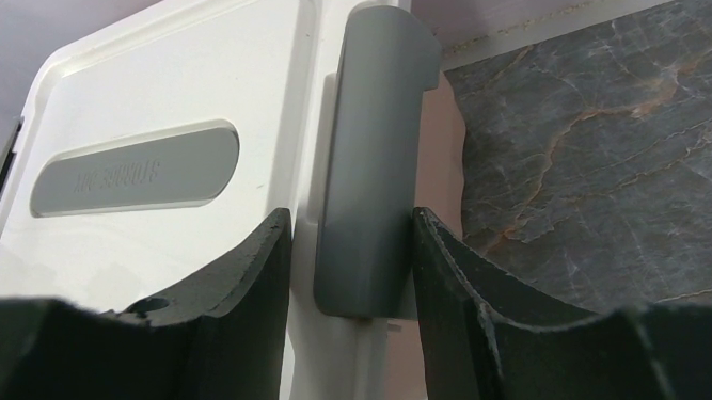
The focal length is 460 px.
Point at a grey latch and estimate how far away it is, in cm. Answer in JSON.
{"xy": [390, 46], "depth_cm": 15.3}
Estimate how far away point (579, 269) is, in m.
0.242
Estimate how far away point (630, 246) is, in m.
0.233
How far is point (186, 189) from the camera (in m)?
0.187
